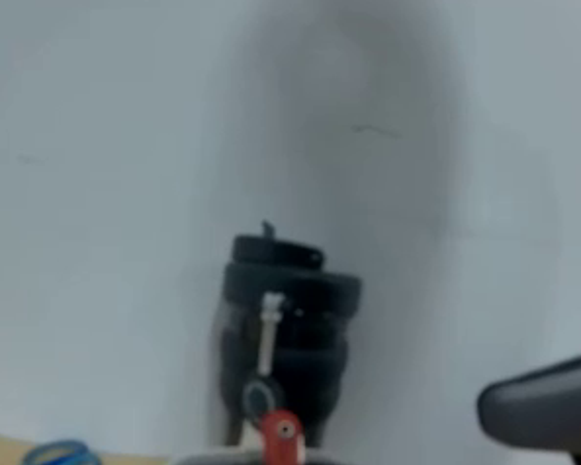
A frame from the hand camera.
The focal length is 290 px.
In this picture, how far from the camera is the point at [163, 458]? The depth is 19.2cm.
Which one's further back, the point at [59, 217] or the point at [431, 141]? The point at [431, 141] is further.
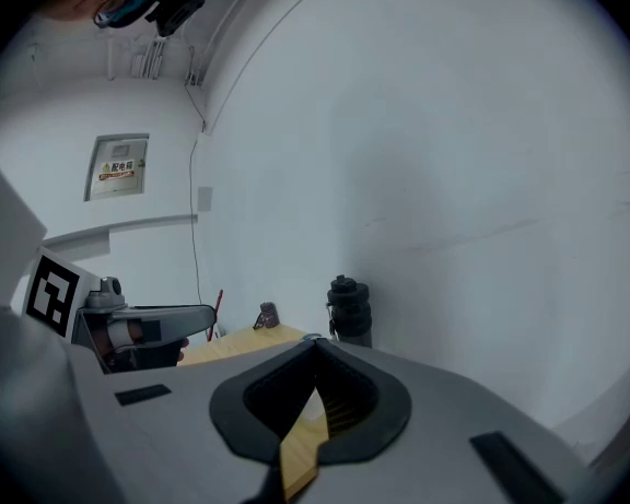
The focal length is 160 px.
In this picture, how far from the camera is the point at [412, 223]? The depth is 26.7cm.
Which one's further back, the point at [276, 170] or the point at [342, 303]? The point at [276, 170] is further.
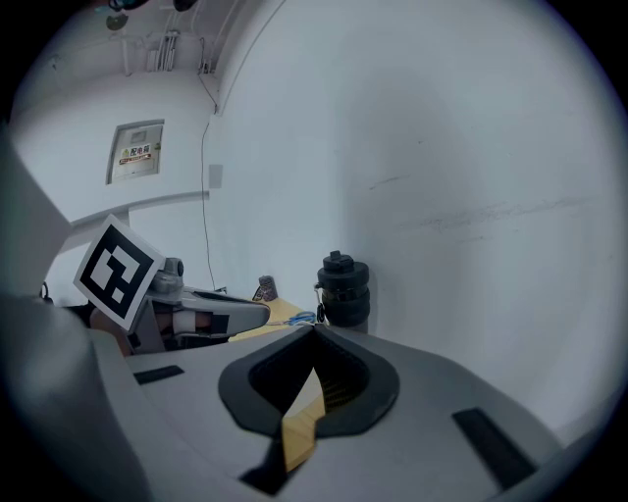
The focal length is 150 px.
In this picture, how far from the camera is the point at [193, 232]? The depth is 95.1cm.
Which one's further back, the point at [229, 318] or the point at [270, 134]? The point at [270, 134] is further.
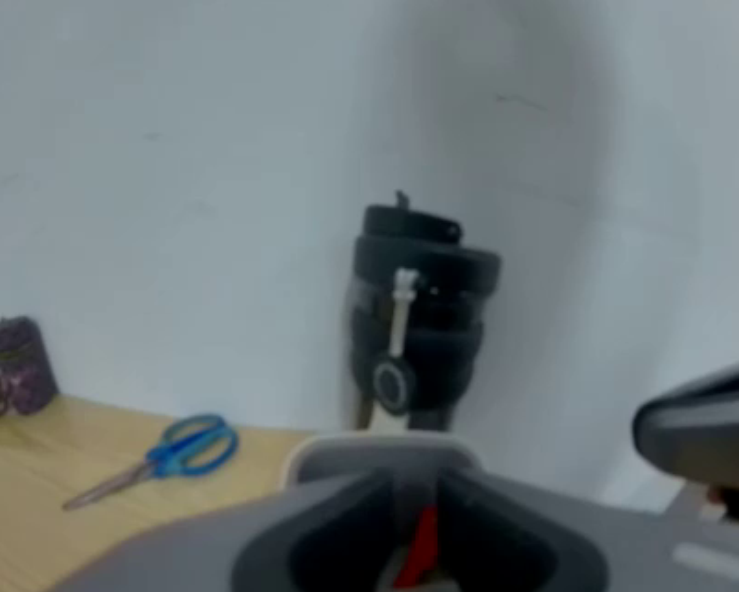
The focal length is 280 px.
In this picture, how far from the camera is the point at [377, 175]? The depth is 19.5cm.
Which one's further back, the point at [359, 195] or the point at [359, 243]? The point at [359, 195] is further.
